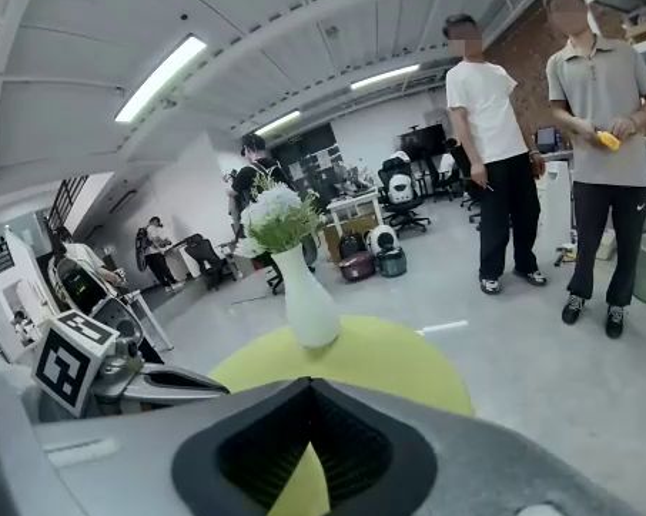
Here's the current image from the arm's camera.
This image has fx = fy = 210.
**Distance of point x=206, y=320 relative to point x=233, y=265? Answer in metres. Round it. Number only.**
0.9

**How far from the camera would you say point x=161, y=337 is? Answer in metres. Round it. Number only.**
1.5

**Calculate the distance from point x=244, y=301 to point x=404, y=218. Answer in metres. Round it. Number only.**
1.9

**Going by depth from the camera, is point x=385, y=111 the nearer one relative to point x=206, y=320?**
No

**How far off is point x=347, y=304 from whoever took this picture? Answer in metres. Round it. Number only.**
1.4

**Find the depth of point x=244, y=301. Answer in metres. Round it. Number only.**
1.9

**How far is point x=161, y=337 located from point x=347, y=304? Answer in metres. Round it. Number only.**
1.5

**Please report the distance between the lens and point x=233, y=265. Answer in metres. Round it. Number only.**
2.6

